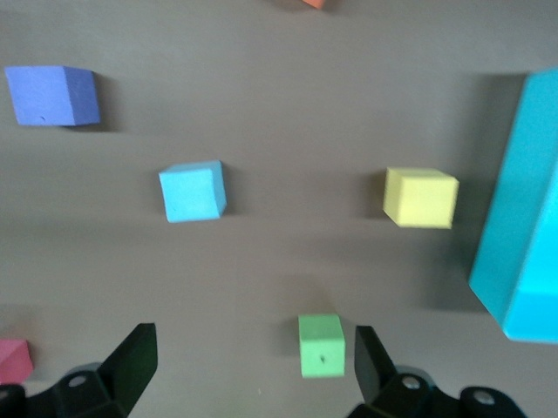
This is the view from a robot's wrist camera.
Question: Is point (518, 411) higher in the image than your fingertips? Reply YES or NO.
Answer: NO.

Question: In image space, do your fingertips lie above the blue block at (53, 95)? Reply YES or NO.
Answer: NO.

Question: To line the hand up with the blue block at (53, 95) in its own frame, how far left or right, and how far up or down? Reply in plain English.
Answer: To line the gripper up with the blue block at (53, 95) in its own frame, it should move 23.2 cm to the left and 16.0 cm up.

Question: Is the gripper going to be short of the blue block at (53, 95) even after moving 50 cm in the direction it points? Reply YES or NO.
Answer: NO

